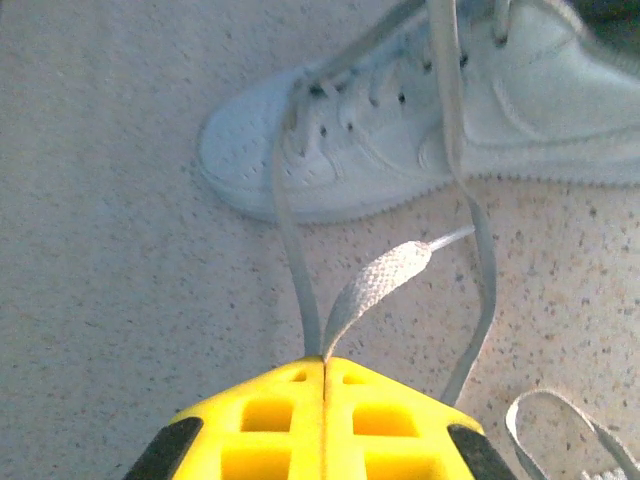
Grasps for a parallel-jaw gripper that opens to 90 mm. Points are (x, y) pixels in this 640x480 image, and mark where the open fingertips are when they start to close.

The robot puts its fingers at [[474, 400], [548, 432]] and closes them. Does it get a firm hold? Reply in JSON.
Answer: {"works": true}

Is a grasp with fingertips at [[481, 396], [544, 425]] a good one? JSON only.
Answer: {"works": true}

